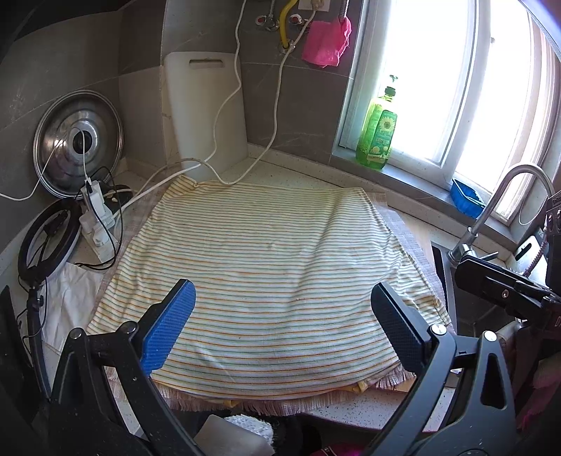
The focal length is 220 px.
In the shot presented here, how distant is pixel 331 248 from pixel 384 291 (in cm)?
31.4

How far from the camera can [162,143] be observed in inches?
18.41

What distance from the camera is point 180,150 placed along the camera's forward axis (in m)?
0.464

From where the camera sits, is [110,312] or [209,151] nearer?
[110,312]

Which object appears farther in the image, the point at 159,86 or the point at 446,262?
the point at 446,262

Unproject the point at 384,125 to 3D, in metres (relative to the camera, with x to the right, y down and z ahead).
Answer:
(0.281, -0.265, 0.502)

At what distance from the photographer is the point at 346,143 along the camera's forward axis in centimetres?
69.3

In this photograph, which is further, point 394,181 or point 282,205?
point 394,181

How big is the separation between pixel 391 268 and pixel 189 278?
360mm

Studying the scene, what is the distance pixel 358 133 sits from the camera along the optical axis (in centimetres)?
65.1

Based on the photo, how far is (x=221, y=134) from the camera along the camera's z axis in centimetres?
57.1

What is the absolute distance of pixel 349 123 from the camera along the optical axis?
0.649 meters

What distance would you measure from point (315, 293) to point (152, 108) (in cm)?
55.1

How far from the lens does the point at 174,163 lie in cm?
48.5

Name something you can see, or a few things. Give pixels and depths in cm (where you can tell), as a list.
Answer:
- green detergent bottle (377, 129): 51.4 cm
- striped towel (266, 274): 35.6 cm
- white cutting board (207, 108): 48.9 cm
- steel lid (79, 147)
- fringed pinkish mat (280, 403): 20.6 cm

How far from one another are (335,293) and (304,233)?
0.158 metres

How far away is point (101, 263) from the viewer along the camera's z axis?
0.302 metres

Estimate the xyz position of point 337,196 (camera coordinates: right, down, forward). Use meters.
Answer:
(0.152, -0.068, 0.567)
